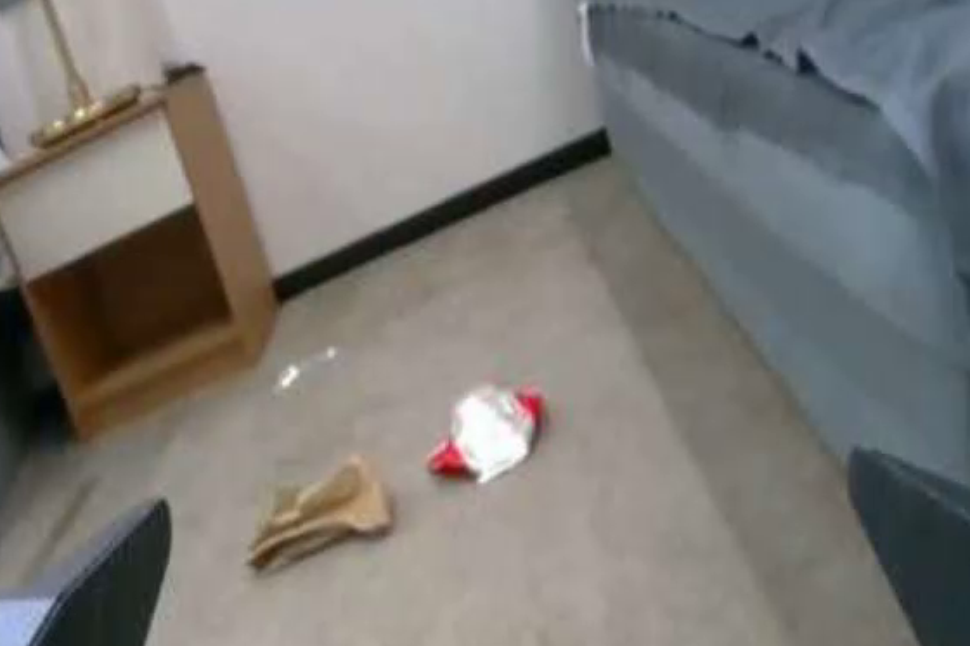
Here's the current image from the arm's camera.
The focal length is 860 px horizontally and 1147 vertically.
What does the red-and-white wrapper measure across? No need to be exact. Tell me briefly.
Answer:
The red-and-white wrapper: about 100 millimeters.
